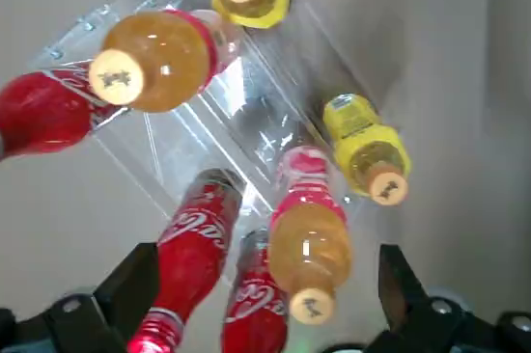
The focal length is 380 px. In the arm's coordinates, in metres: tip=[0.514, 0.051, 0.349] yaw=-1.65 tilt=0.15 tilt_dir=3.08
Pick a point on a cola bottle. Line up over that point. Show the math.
Cola bottle: at (194, 243)
Going straight down, the gripper lands at: (288, 94)
Error right in the picture ≈ -0.059 m
Error up in the picture ≈ -0.052 m
Picture right, in the arm's axes = (cos(yaw), sin(yaw)) = (cos(-1.65), sin(-1.65)) = (-0.079, -0.997)
Picture up, in the arm's axes = (-sin(yaw), cos(yaw)) = (0.997, -0.079)
Move = error right × picture right + error up × picture up = -0.059 × (-0.079, -0.997) + (-0.052) × (0.997, -0.079) = (-0.047, 0.063) m
Goal = tip + move = (0.514, 0.051) + (-0.047, 0.063) = (0.467, 0.114) m
Distance to move = √((-0.047)² + 0.063²) = 0.079 m
Lined up before moving (within 0.02 m)? 0.079 ≥ 0.02, so no
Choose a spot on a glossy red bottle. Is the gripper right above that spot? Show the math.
Glossy red bottle: at (43, 113)
Going straight down, the gripper lands at: (288, 94)
Error right in the picture ≈ -0.127 m
Error up in the picture ≈ 0.046 m, after correcting for the viewing angle (in raw pixels, the point is below the landing spot)
Picture right, in the arm's axes = (cos(yaw), sin(yaw)) = (cos(-1.65), sin(-1.65)) = (-0.079, -0.997)
Picture up, in the arm's axes = (-sin(yaw), cos(yaw)) = (0.997, -0.079)
Move = error right × picture right + error up × picture up = -0.127 × (-0.079, -0.997) + 0.046 × (0.997, -0.079) = (0.056, 0.123) m
Goal = tip + move = (0.514, 0.051) + (0.056, 0.123) = (0.570, 0.174) m
Distance to move = √(0.056² + 0.123²) = 0.135 m
Lined up (within 0.02 m)? 0.135 ≥ 0.02, so no
